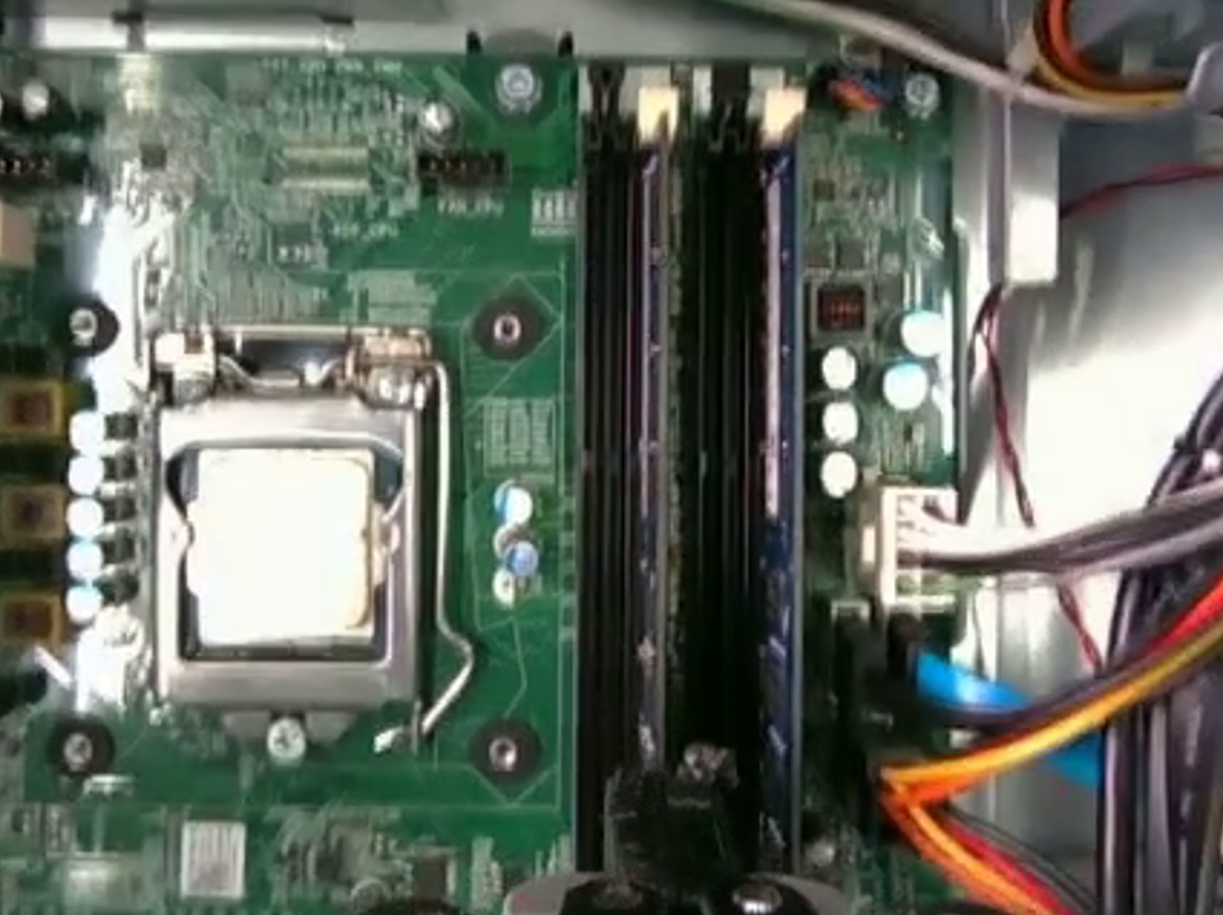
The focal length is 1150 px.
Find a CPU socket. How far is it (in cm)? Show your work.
Pixel: (289, 484)
Edges: (285, 708), (298, 332)
Span in pixels = √((298 − 285)² + (708 − 332)²) = 376 px
Actual span ≈ 6.6 cm
Depth = focal length × actual span ÷ span in pixels = 1150 × 6.6 ÷ 376 = 20.2 cm
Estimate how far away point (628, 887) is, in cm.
11.0
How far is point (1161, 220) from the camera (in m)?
0.223
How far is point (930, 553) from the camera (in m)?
0.176
